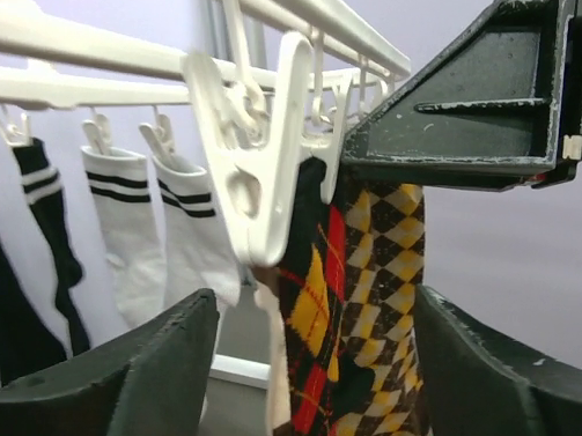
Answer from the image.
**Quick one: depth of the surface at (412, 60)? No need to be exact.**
approx. 63 cm

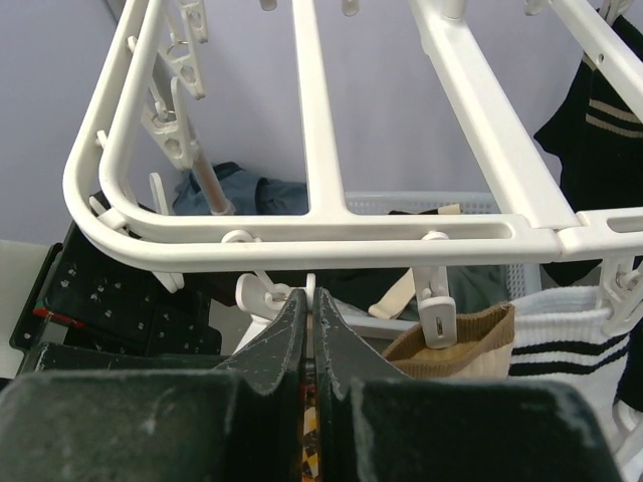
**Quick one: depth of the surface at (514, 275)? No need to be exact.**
approx. 56 cm

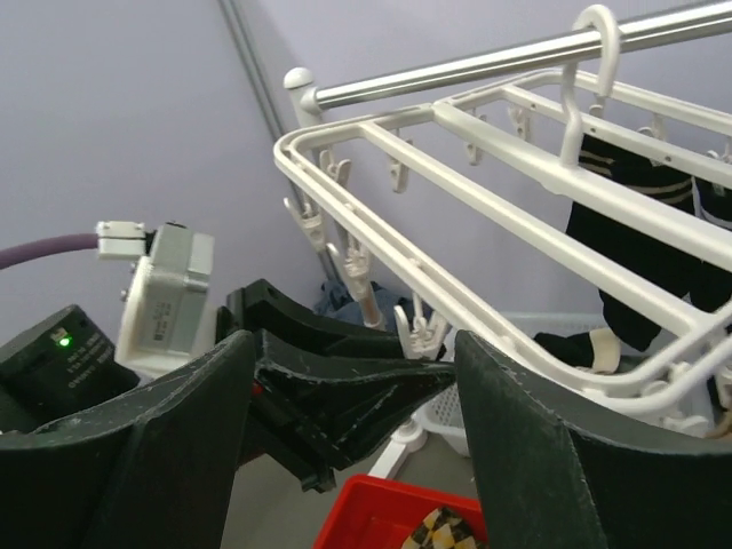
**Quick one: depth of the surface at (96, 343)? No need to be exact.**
approx. 22 cm

